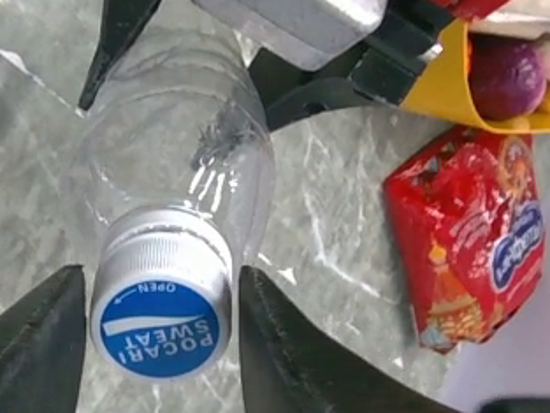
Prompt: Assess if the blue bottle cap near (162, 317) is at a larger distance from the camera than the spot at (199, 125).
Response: no

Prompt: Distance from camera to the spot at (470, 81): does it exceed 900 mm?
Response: no

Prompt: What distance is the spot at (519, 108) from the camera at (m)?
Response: 0.597 m

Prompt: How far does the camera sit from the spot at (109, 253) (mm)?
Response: 144 mm

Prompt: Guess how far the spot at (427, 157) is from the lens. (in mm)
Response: 680 mm

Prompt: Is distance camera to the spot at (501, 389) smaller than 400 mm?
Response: no

